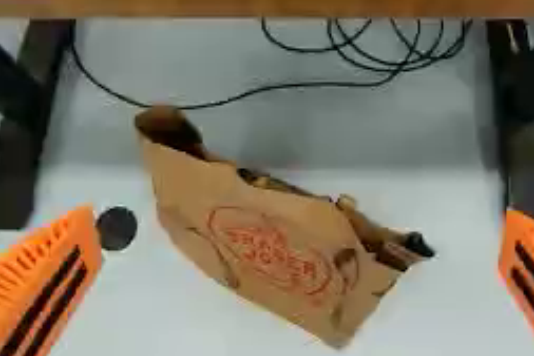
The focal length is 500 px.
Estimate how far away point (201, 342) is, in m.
0.79
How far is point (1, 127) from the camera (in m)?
0.87
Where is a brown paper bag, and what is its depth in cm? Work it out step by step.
Position in the image: (302, 255)
Opposite edges: (148, 170), (383, 294)
Size in pixels = √((383 - 148)² + (294 - 170)²) = 266 px
True size ≈ 31.8 cm
Distance from the camera = focal length · true size / size in pixels = 500 · 31.8 / 266 = 59.8 cm
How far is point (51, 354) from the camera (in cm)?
78.3
